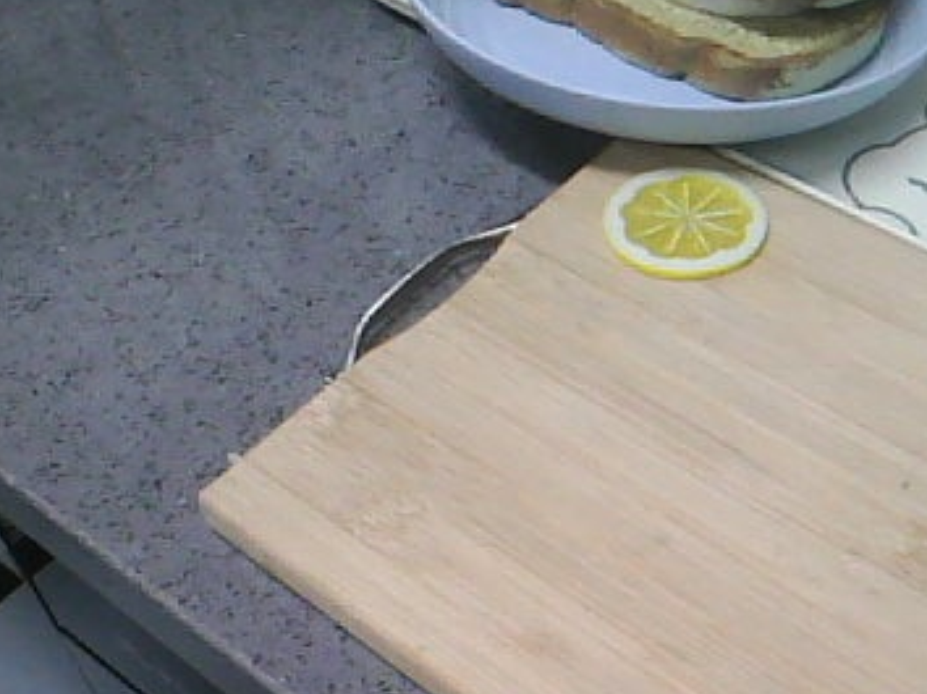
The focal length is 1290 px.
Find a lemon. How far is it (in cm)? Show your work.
Position in the image: (682, 223)
Endpoints: (603, 223), (765, 223)
Apparent span = 765 − 603 = 162 px
Real span ≈ 5.8 cm
Distance = focal length × real span ÷ apparent span = 1290 × 5.8 ÷ 162 = 46.2 cm
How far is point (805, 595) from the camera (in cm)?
37.7
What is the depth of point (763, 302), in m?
0.448
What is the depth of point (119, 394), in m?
0.453
